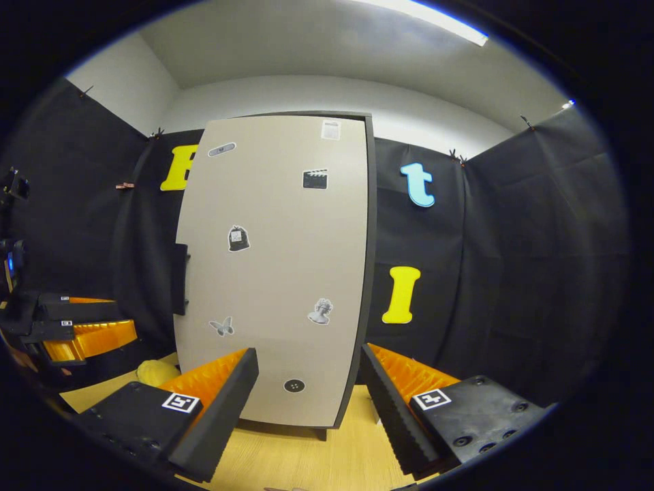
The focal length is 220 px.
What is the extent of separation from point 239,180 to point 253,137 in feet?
0.372

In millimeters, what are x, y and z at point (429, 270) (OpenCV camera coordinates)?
(486, 128, 945)

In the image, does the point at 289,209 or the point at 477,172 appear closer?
the point at 289,209

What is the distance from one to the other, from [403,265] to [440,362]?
63.9 centimetres

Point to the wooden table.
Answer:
[289, 464]

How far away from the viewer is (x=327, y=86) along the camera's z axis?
1.325 metres

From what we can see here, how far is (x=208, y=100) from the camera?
120.5cm

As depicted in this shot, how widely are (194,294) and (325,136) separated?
420 millimetres

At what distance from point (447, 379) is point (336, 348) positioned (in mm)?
289

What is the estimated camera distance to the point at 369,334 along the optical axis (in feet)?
2.877

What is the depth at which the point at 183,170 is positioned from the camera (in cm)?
89.9

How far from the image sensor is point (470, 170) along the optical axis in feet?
3.300

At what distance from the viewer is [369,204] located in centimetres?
37.1

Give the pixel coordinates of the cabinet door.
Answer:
(276, 273)

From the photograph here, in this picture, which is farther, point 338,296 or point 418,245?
point 418,245

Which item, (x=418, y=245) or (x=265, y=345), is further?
(x=418, y=245)

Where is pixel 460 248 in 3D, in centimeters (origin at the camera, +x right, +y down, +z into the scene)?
(68.9, 1.3, 97.8)

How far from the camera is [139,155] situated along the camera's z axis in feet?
2.792

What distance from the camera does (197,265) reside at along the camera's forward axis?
32.8cm
